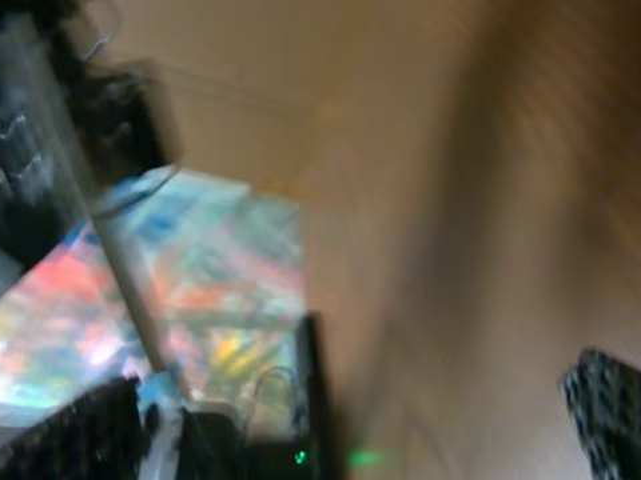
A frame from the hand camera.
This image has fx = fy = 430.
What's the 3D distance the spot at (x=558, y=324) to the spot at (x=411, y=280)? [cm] 16.8 centimetres
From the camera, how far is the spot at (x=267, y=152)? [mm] 849 millimetres
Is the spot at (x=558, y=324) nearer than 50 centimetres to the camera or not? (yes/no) Yes
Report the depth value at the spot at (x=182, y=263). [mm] 1066 millimetres
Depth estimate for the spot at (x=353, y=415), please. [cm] 45.6 centimetres
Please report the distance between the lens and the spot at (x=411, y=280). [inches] 15.3 inches
